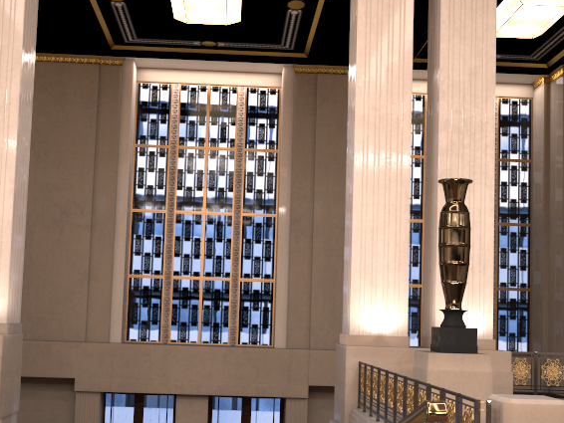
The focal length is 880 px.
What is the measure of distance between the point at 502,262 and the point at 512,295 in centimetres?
70

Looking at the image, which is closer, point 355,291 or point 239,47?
point 355,291

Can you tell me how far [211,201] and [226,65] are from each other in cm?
278

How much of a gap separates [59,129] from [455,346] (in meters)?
10.7

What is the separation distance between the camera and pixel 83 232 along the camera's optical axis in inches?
672

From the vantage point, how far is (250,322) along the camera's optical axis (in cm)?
1770

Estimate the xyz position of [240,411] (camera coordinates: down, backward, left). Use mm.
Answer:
(3910, -16975, 807)

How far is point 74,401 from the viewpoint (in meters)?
17.0

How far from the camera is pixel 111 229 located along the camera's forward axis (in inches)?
675

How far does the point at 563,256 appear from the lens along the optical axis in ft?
55.3

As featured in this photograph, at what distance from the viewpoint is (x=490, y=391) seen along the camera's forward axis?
887 centimetres

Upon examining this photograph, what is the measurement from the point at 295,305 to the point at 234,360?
1.64m

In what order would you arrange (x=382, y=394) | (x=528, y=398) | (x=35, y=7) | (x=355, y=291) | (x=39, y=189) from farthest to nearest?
(x=39, y=189), (x=35, y=7), (x=355, y=291), (x=382, y=394), (x=528, y=398)

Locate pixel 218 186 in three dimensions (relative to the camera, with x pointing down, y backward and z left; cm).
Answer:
(-51, -1801, 130)

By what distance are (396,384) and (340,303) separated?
9287 millimetres

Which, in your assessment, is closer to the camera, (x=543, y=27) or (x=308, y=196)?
(x=543, y=27)

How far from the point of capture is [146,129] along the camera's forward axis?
59.2 feet

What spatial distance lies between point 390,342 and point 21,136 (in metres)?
5.13

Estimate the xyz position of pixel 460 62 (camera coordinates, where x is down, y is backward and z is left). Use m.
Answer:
(-1.84, -10.95, -2.20)

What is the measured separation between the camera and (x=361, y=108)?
10799 mm

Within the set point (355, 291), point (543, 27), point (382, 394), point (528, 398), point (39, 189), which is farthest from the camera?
point (39, 189)

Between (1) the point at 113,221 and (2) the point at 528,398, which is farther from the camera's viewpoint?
(1) the point at 113,221

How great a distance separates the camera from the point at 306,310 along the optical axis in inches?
676
